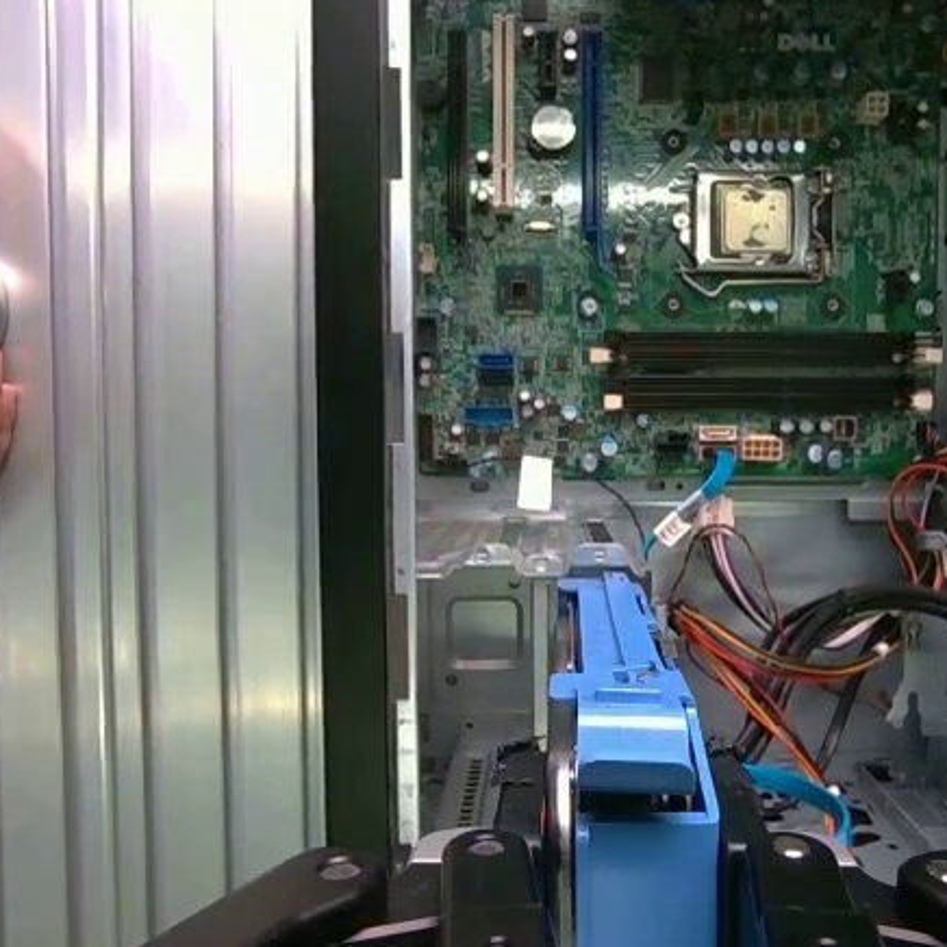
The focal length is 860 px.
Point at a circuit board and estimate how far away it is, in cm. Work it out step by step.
Pixel: (683, 192)
Opposite edges: (677, 3), (677, 474)
Size in pixels = 474 - 3 = 471 px
Actual size: about 21.7 cm
Distance from the camera = focal length * actual size / size in pixels = 860 * 21.7 / 471 = 39.6 cm
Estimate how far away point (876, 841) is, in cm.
36.1
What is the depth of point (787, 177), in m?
0.393
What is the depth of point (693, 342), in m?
0.395
